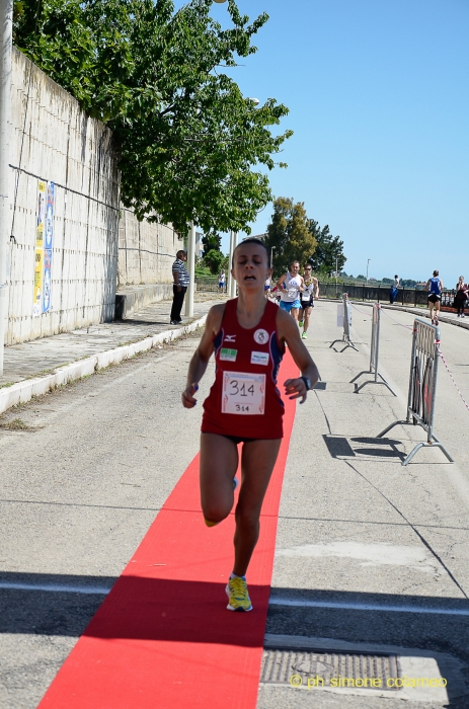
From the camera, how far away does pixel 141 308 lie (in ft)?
95.0

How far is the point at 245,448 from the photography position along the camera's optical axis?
4.56 metres

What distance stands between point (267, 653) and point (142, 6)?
69.3 feet

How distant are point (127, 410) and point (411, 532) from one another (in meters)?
5.22

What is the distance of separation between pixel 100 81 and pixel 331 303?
40.1m

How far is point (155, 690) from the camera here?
3.75 m

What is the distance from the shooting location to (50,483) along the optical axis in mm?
7133

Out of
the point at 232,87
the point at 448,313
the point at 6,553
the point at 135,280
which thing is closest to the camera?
the point at 6,553

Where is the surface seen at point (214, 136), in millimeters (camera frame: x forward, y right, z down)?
(21984, -482, -5197)

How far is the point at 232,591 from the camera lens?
15.1 ft

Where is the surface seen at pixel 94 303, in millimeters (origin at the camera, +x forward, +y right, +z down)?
(21094, -3193, -1169)

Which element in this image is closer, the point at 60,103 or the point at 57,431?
the point at 57,431

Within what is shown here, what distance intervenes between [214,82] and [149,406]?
1375 centimetres

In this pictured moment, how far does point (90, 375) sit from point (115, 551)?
8400 mm

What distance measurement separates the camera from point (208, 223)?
23.3 m

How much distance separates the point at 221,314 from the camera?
15.3ft

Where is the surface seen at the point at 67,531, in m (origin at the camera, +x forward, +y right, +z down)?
(5.89, -1.07, 1.13)

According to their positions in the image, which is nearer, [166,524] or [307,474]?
[166,524]

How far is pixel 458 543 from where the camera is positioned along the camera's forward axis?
5977 millimetres

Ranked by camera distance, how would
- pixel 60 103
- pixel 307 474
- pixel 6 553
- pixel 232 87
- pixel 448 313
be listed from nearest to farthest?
pixel 6 553 < pixel 307 474 < pixel 60 103 < pixel 232 87 < pixel 448 313

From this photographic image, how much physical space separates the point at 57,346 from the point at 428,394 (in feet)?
27.2

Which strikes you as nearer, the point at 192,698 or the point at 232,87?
the point at 192,698

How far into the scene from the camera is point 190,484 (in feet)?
23.9
